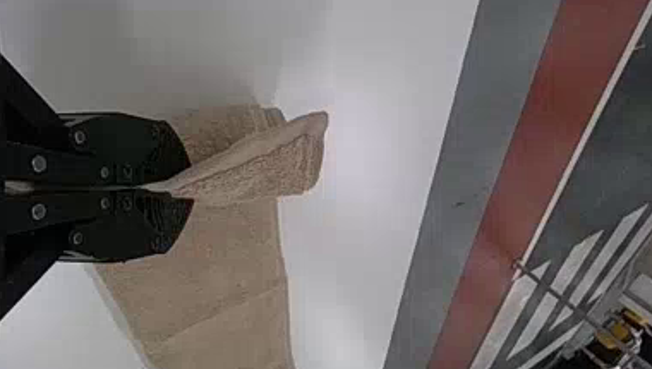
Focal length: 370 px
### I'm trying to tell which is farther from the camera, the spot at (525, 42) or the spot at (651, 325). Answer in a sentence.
Between the spot at (525, 42) and the spot at (651, 325), the more distant from the lens is the spot at (651, 325).

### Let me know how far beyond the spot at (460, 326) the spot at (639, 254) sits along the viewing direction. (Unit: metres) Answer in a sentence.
From the camera, the spot at (639, 254) is more distant than the spot at (460, 326) by 2.24 metres.

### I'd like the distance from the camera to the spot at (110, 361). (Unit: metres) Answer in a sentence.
Looking through the camera, the spot at (110, 361) is about 0.39 metres away.

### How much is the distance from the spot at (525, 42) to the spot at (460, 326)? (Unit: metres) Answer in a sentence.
The vector from the spot at (525, 42) to the spot at (460, 326) has a length of 2.63 metres.

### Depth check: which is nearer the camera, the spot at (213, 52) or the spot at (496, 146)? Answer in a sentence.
Of the spot at (213, 52) and the spot at (496, 146), the one in front from the camera's view is the spot at (213, 52).

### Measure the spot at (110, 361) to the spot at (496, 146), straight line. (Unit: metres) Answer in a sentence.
The spot at (496, 146) lies at a distance from the spot at (110, 361) of about 2.18 metres.

